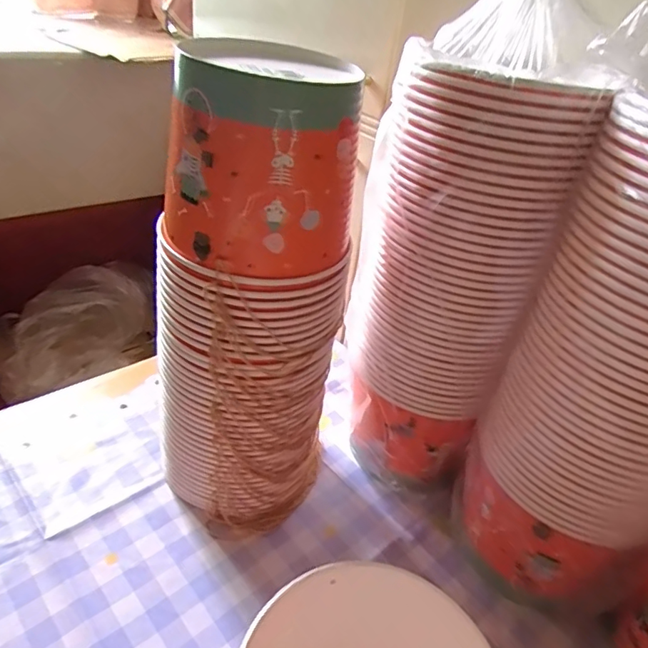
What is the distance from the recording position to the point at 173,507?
1.720 ft

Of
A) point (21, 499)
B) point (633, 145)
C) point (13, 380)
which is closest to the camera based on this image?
point (633, 145)

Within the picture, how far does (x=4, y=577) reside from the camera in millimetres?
446

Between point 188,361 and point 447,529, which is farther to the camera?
point 447,529

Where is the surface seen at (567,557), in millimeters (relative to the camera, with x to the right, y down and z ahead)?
(207, 198, 437)

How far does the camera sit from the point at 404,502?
583mm

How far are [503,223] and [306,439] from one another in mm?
275

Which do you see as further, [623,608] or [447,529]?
[447,529]

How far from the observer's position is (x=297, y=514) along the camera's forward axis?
539mm

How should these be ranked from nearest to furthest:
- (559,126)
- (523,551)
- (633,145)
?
(633,145)
(559,126)
(523,551)

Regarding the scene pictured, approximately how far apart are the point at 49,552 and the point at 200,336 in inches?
10.16

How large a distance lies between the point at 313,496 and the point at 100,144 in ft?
2.691

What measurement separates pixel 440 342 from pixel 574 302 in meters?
0.130

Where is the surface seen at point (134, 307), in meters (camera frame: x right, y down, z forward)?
(-0.364, -0.032, 0.991)

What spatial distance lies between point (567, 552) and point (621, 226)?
279 millimetres

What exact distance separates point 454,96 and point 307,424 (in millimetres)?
315

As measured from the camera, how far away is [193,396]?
0.441 metres

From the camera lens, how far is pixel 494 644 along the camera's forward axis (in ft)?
1.523

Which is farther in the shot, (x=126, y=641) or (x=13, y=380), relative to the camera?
(x=13, y=380)

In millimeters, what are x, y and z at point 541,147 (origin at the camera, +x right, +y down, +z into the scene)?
(149, -121, 353)

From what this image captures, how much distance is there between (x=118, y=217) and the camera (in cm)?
98.4

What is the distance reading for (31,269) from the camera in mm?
935

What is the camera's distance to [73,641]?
41.6 centimetres
